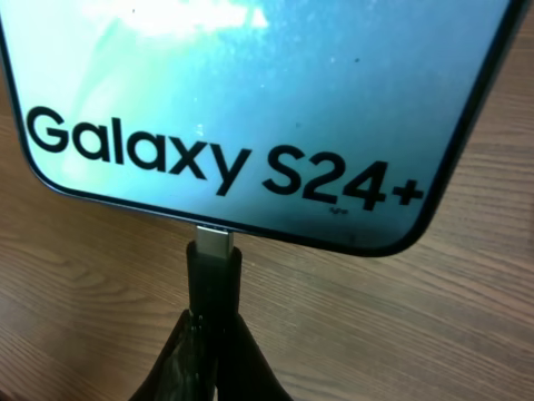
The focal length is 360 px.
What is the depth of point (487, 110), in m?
0.35
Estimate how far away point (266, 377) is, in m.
0.06
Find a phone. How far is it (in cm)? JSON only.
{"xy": [260, 117], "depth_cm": 5.6}
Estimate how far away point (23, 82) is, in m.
0.06
